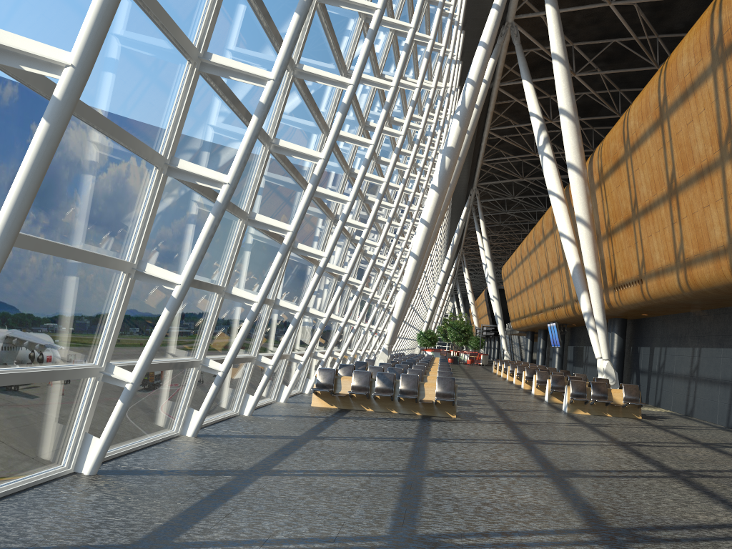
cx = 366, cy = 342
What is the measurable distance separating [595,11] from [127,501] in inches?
1232

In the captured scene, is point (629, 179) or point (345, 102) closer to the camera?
point (345, 102)

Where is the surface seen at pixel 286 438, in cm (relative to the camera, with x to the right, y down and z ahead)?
(-122, 146, 961)

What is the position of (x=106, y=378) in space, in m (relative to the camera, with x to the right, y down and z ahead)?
(-2.70, 0.37, 6.55)

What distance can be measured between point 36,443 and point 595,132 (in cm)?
4755

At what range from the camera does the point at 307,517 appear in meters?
5.53

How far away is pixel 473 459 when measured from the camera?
8.92 meters

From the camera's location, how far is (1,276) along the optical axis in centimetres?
476

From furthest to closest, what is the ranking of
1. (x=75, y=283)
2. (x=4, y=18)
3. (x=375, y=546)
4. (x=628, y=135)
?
(x=628, y=135), (x=75, y=283), (x=375, y=546), (x=4, y=18)

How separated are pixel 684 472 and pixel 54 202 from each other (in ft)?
28.3

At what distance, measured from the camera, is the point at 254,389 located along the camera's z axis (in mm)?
12774

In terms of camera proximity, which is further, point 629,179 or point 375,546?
point 629,179

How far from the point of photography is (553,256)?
28358 millimetres

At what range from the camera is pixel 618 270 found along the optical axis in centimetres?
1908

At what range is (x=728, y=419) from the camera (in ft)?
51.5

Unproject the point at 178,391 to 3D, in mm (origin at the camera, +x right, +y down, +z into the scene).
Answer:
(-2648, 684, 8894)

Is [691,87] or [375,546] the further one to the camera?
[691,87]

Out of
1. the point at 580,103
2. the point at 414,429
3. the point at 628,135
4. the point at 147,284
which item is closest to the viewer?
the point at 147,284

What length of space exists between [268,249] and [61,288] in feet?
17.9

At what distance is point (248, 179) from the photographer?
888 centimetres

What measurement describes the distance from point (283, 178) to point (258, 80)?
3.98 meters

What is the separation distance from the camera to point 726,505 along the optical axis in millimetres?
7114

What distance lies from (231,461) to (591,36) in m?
31.7
